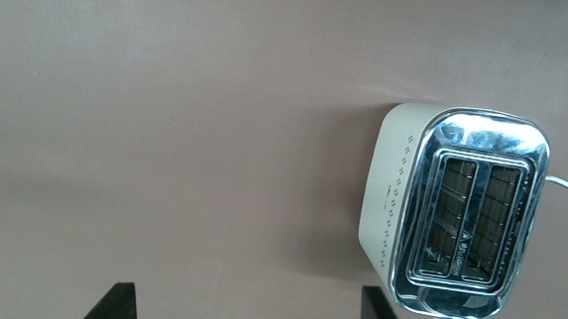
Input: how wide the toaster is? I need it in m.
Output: 0.211 meters
